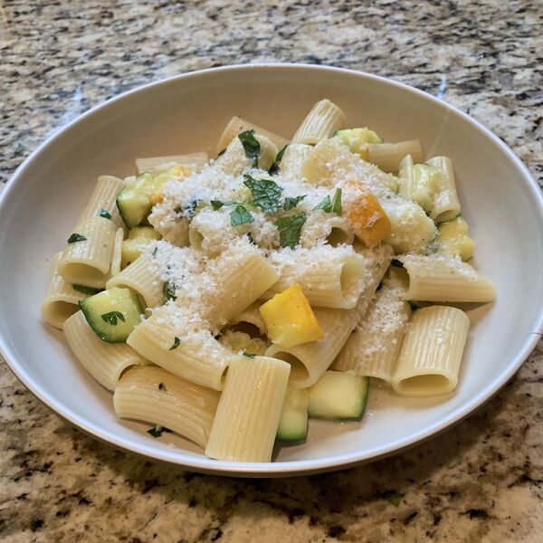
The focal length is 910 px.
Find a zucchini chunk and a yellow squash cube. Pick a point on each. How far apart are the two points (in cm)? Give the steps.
Zucchini chunk: at (112, 313), depth ≈ 36.5 cm
Yellow squash cube: at (290, 319), depth ≈ 34.8 cm
Difference in the image plane ≈ 7.2 cm
Depth difference = 36.5 - 34.8 = 1.7 cm
Total distance = √(difference in the image plane² + depth difference²) = √(7.2² + 1.7²) = 7.4 cm
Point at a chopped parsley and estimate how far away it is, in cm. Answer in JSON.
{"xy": [264, 193], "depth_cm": 38.8}
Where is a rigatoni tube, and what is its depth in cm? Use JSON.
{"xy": [249, 410], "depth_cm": 33.6}
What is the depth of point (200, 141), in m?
0.468
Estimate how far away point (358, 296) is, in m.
0.363
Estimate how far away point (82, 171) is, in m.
0.437
